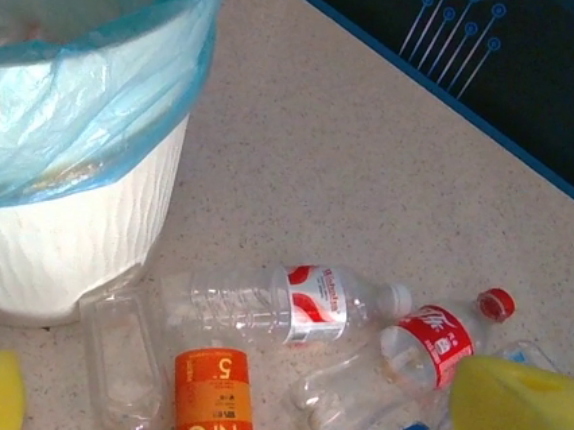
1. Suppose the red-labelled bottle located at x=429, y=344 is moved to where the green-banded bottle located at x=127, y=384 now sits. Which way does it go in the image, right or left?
left
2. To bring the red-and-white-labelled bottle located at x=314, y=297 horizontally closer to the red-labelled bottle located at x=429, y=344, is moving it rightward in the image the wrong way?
no
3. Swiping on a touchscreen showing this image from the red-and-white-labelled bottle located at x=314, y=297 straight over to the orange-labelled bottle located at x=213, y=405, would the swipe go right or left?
left
